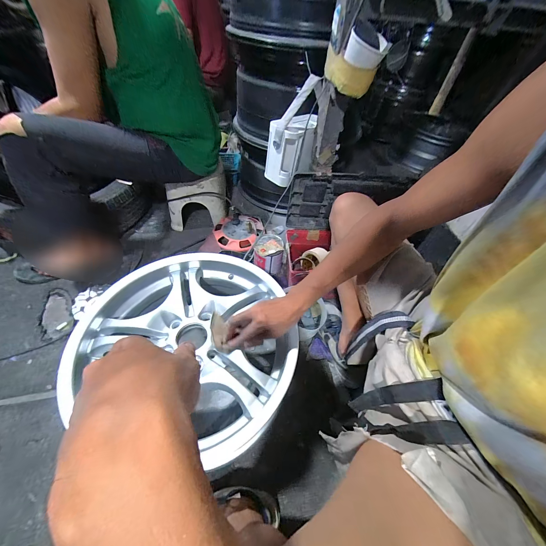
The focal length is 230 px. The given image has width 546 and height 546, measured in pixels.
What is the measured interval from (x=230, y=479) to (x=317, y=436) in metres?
0.216

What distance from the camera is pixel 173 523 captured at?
81 mm

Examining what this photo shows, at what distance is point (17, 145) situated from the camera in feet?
1.562

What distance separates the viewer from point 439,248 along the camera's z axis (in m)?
0.684

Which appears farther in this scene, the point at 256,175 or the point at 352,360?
the point at 256,175

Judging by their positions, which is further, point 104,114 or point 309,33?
point 104,114

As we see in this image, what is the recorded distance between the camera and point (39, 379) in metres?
0.596

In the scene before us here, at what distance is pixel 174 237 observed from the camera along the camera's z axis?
0.941 meters

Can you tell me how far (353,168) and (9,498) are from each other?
1716 millimetres

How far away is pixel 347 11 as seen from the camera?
47.3 cm

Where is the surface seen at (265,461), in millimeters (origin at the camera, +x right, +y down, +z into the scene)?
(-17, 435, 533)

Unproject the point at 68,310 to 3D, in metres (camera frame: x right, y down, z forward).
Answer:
(-0.630, 0.117, 0.712)

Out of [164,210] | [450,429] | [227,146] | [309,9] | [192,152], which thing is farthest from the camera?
[227,146]

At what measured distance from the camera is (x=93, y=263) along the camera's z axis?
31.71 inches

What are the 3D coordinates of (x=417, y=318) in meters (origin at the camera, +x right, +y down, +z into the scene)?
(0.247, 0.078, 0.397)

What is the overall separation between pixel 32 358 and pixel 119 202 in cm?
54.4

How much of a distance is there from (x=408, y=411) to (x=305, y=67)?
84.8 cm

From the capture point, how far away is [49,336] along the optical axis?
661 mm

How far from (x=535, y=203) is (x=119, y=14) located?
2.684 feet

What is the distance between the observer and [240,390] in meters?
0.439

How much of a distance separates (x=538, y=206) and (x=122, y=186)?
1.026 m

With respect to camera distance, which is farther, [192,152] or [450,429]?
[192,152]

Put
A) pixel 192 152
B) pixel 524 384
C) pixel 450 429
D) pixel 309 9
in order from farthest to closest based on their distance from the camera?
pixel 192 152 → pixel 309 9 → pixel 450 429 → pixel 524 384
